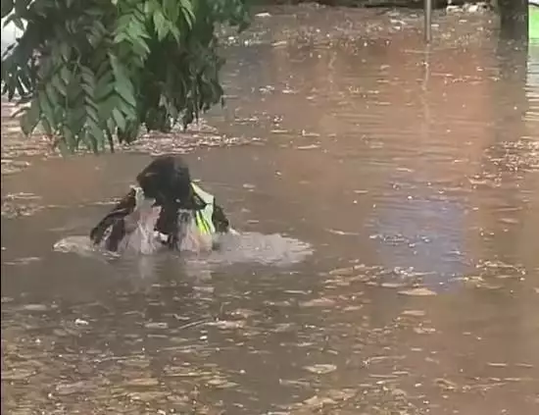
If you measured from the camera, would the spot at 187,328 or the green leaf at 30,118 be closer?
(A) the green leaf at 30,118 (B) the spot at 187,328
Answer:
(A) the green leaf at 30,118
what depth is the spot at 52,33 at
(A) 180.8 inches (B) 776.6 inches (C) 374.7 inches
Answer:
(A) 180.8 inches
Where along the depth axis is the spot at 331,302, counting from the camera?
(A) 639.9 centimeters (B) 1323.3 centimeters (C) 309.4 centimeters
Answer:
(A) 639.9 centimeters
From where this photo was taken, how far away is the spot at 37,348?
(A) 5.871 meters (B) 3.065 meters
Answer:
(A) 5.871 meters
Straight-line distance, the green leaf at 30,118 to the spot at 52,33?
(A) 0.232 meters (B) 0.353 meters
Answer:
(B) 0.353 meters
